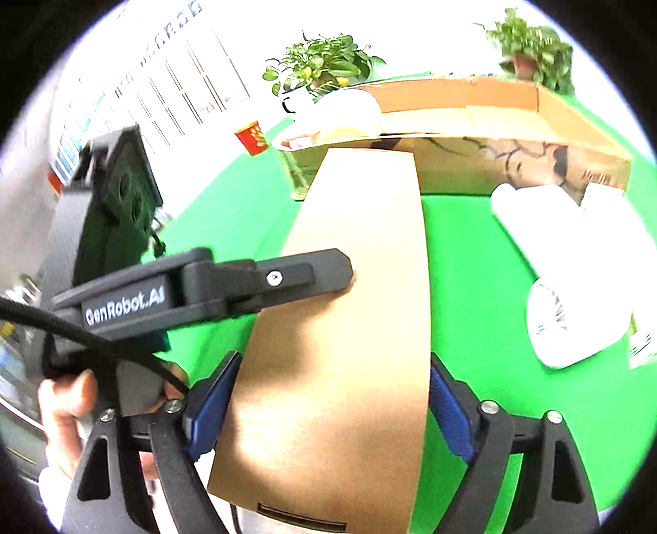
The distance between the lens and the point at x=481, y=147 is 0.16 m.
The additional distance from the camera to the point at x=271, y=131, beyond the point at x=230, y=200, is 0.26 m.
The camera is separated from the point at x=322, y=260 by 0.10 m.
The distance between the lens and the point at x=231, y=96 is 1.12 m.
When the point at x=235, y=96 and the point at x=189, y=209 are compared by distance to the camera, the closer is the point at x=189, y=209.
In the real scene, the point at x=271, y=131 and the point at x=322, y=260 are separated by 0.74 m, point to point.
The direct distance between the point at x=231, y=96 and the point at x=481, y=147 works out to 1.57 m.
